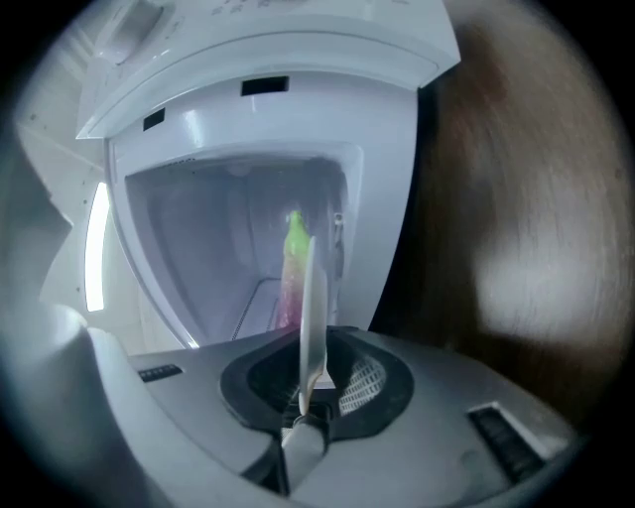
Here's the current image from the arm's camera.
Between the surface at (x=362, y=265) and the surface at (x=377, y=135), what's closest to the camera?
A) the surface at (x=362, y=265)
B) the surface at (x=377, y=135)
B)
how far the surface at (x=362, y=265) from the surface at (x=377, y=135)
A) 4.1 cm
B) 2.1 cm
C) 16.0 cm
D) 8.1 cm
D)
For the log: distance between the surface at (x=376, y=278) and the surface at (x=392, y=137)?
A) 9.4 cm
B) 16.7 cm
A)
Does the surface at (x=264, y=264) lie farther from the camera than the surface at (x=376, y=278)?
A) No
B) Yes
B)
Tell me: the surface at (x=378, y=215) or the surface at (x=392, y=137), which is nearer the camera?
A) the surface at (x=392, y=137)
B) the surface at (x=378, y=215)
A)
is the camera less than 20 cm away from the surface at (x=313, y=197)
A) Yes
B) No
B)
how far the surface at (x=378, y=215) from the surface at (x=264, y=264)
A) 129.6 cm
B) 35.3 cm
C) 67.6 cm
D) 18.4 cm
B)
